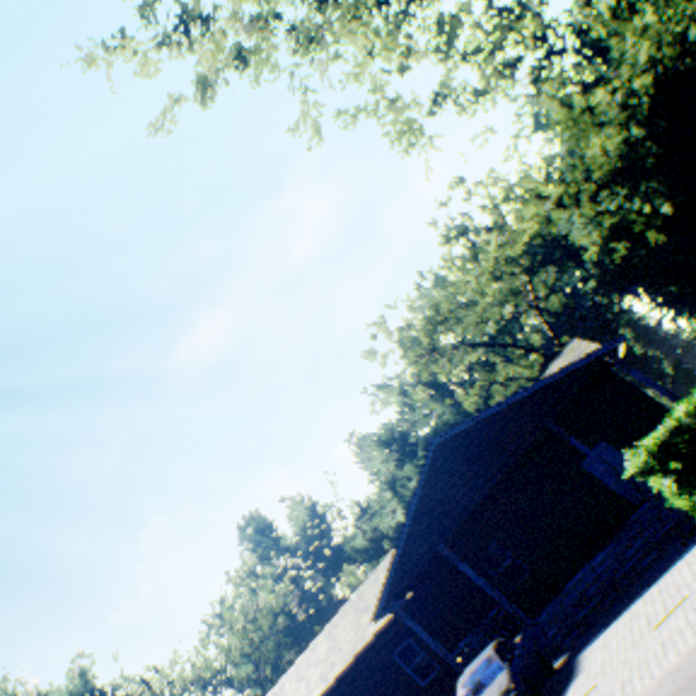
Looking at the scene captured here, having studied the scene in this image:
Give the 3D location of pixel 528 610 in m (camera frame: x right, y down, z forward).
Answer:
(6.21, 9.57, 28.57)

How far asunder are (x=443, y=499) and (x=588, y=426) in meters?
6.84

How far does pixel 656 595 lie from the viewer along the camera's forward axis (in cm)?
1772

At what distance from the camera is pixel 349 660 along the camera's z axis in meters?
28.8

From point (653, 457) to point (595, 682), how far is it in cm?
445

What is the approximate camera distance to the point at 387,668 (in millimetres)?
29613

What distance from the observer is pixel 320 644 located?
34.3m

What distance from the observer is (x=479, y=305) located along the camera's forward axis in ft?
228

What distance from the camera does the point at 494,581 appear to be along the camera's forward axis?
2905cm

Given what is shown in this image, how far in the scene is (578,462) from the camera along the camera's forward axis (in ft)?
94.7

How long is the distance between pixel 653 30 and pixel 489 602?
36.1m

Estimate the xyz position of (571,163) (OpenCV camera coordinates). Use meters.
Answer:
(14.30, -11.96, 58.13)

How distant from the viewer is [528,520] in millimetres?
29040

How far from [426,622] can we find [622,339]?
42.2 feet

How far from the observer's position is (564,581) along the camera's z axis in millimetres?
28147

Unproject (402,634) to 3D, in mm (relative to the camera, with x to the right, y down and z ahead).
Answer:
(1946, 11154, 29657)
